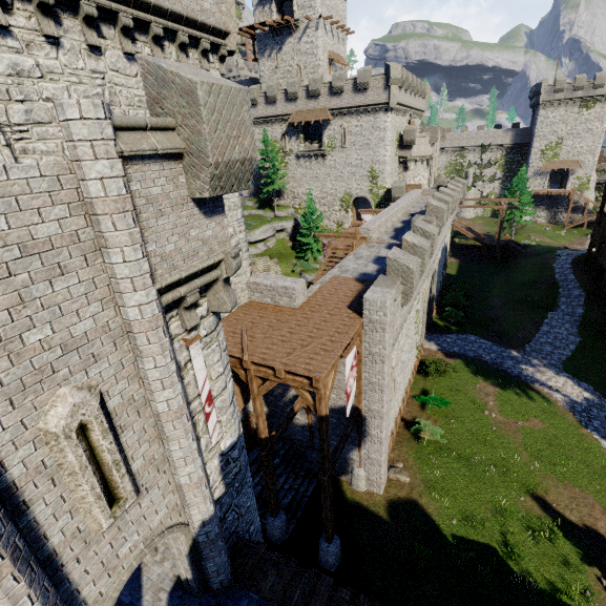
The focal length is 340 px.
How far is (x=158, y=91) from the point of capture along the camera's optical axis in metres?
5.50

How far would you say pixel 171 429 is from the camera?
6.61m

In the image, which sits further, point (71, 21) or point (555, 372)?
point (555, 372)

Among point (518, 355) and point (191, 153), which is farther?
point (518, 355)

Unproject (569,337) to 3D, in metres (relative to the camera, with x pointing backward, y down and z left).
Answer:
(-27.47, 2.83, -22.09)

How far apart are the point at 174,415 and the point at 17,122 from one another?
7.19 meters

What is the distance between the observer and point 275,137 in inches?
1758

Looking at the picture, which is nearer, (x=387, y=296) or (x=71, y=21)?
(x=71, y=21)

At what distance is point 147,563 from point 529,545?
49.8 feet

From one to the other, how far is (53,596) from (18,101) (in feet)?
30.3

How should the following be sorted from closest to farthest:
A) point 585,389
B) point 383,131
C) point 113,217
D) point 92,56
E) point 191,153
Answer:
point 113,217 → point 191,153 → point 92,56 → point 585,389 → point 383,131

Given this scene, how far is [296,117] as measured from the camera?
4137 centimetres

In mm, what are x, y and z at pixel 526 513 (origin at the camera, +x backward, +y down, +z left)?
(-15785, 9760, -10432)

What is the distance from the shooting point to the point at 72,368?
5.19 meters

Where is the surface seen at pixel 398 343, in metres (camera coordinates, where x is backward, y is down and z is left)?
(-18.48, 2.23, -5.27)

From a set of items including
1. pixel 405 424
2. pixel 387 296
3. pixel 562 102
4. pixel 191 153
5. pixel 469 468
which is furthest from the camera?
pixel 562 102

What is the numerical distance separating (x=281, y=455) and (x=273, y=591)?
30.7 ft

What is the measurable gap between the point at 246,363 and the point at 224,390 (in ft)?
9.69

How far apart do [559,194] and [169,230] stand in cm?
7380

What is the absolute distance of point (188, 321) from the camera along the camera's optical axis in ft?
22.8

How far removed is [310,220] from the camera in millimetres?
38371

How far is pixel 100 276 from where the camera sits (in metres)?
5.33

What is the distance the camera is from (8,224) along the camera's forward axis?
4.22 m
